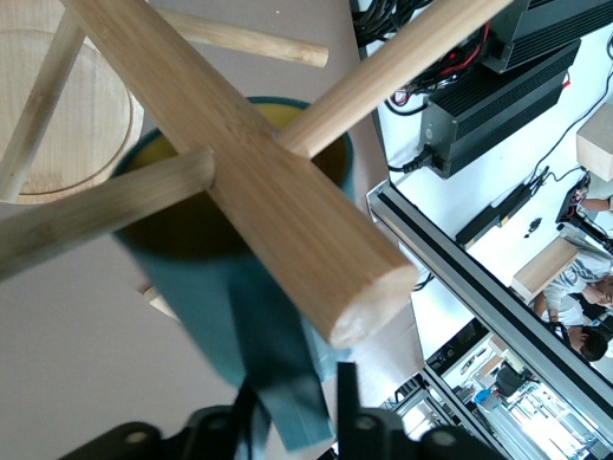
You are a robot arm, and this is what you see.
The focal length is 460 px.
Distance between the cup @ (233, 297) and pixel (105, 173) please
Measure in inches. 11.5 in
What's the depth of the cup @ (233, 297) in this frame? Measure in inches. 4.5 in
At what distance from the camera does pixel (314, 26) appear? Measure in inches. 15.9 in
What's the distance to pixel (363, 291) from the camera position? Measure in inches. 3.3 in
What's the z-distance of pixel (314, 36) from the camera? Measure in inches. 16.2 in
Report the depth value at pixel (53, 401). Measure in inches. 21.0 in
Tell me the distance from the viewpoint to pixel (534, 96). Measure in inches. 25.3 in
